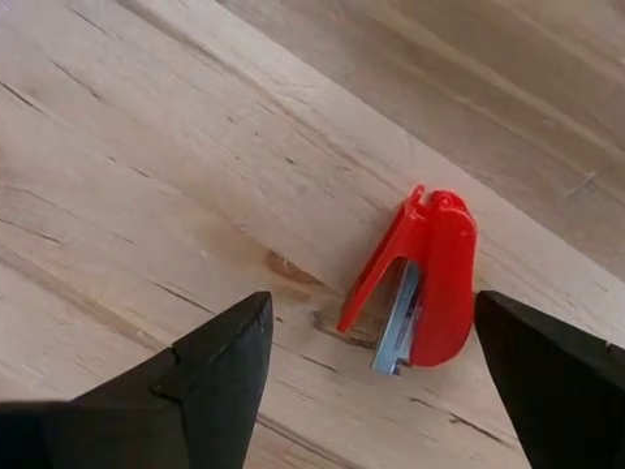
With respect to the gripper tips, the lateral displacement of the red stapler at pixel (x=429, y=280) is 12 mm right.
